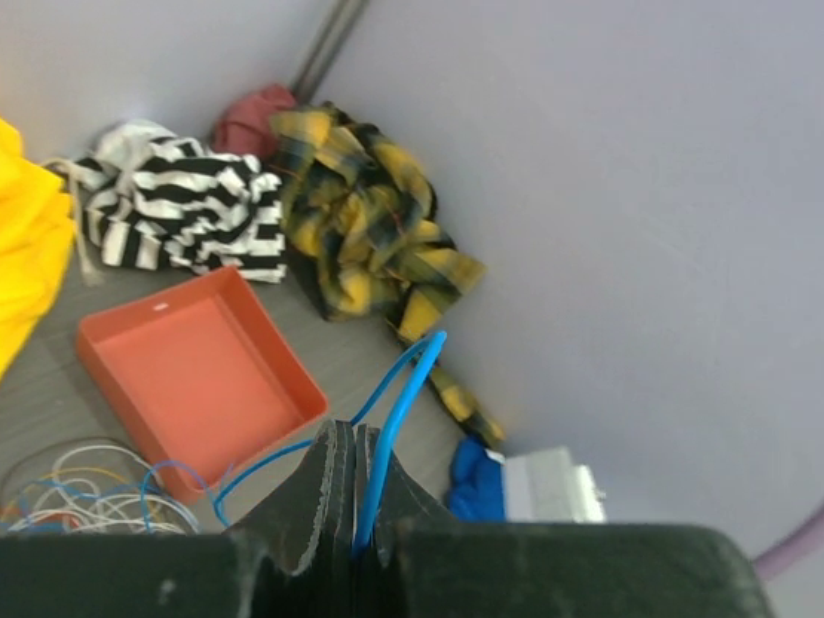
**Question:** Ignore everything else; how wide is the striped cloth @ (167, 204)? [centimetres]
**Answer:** Approximately 14.5 cm.

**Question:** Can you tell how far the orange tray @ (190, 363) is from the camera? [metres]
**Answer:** It's roughly 0.645 m from the lens.

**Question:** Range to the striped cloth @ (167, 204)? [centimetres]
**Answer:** 62.8 cm.

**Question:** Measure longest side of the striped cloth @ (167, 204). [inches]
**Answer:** That's around 9.3 in.

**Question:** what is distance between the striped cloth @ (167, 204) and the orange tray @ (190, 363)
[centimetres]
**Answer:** approx 17.4 cm

